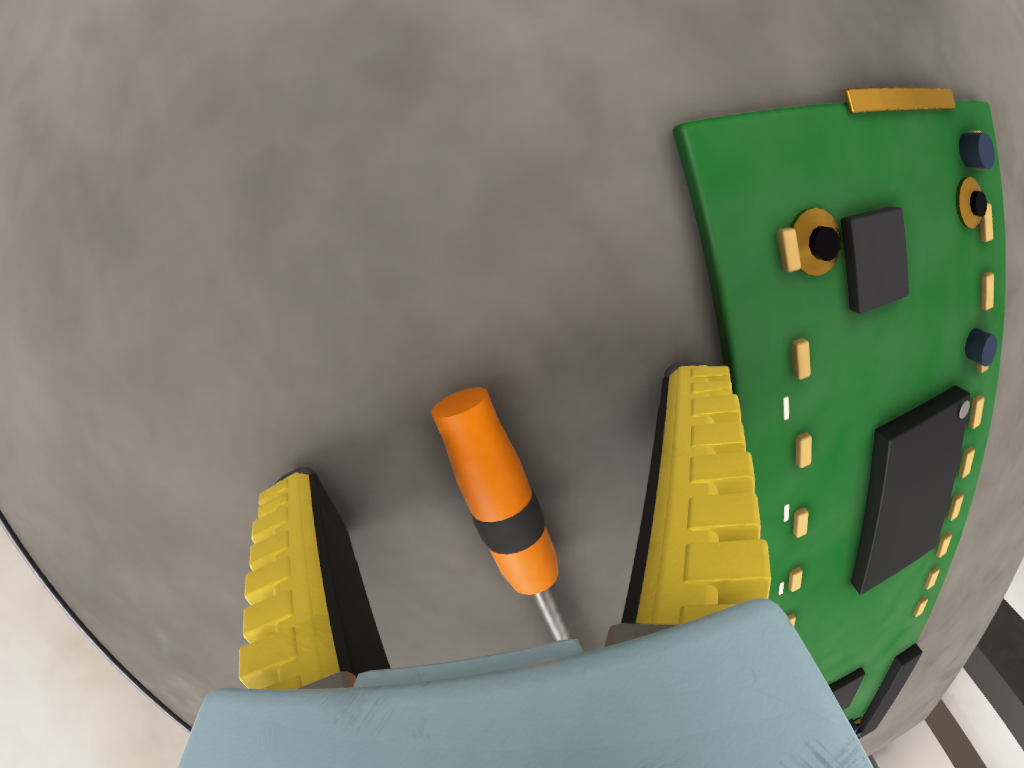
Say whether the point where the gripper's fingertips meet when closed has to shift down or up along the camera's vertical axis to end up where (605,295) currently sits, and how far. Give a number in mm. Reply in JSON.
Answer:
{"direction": "up", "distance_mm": 47}

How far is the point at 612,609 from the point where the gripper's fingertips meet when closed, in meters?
0.087

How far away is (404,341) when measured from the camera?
0.126 m

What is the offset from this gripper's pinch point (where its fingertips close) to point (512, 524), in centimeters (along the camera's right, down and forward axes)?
(0.6, 1.7, -1.1)

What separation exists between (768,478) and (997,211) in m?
0.157

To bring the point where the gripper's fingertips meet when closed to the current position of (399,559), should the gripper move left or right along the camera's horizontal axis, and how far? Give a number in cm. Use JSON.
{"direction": "left", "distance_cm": 3.4}

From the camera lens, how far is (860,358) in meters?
0.127

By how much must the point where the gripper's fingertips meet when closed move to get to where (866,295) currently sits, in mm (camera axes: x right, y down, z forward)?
(115, -50, -26)

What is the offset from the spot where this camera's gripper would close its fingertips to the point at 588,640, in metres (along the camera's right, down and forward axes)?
(0.038, 0.086, 0.037)

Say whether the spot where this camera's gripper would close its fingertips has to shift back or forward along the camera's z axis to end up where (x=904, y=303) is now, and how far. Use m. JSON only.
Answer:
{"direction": "back", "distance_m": 0.018}

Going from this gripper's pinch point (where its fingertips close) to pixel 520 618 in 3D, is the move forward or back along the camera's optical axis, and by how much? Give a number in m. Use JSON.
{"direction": "forward", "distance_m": 0.029}

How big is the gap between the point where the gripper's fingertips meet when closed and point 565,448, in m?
0.022

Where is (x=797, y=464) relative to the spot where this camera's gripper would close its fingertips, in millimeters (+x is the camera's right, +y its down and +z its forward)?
(104, 5, -1)

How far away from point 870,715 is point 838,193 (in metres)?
0.421

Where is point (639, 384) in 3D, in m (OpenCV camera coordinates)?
(0.038, 0.000, 0.134)

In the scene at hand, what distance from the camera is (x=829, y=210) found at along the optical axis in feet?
0.358

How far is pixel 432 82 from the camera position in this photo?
10.1cm

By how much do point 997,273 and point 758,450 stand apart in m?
0.146

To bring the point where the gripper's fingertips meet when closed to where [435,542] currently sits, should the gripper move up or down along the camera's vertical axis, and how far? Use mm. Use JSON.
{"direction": "down", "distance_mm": 31}

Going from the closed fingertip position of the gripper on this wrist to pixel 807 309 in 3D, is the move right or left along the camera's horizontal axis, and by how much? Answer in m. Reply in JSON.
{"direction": "right", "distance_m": 0.095}
